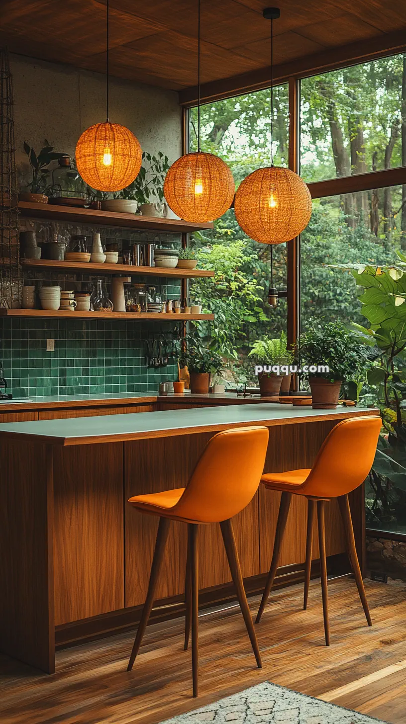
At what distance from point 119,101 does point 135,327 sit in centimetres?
176

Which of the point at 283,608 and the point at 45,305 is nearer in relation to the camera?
the point at 283,608

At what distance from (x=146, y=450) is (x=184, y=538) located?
53 centimetres

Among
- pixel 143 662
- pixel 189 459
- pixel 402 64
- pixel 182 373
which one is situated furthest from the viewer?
pixel 182 373

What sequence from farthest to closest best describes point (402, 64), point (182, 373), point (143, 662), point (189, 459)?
1. point (182, 373)
2. point (402, 64)
3. point (189, 459)
4. point (143, 662)

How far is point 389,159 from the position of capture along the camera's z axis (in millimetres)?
5172

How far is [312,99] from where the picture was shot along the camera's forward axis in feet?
18.4

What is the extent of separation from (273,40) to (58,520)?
3.53 metres

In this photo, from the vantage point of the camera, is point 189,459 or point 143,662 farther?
point 189,459

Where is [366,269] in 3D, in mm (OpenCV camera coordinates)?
(986, -558, 4848)

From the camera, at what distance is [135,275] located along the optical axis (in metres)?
6.28

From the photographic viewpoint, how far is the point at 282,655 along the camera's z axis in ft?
11.3

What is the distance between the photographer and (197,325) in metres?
6.53

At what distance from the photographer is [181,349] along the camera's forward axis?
6.61 m

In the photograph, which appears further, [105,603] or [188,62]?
[188,62]

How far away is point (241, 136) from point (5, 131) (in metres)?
1.76

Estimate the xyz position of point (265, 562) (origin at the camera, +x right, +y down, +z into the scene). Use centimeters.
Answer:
(34, 109, 439)

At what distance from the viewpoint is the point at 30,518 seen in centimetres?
331

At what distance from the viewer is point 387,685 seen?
3.11 meters

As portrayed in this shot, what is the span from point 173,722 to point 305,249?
3653 millimetres

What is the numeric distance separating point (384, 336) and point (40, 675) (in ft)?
9.18

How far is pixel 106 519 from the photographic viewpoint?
3617 mm

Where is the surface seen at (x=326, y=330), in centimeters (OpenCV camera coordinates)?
(66, -17, 429)
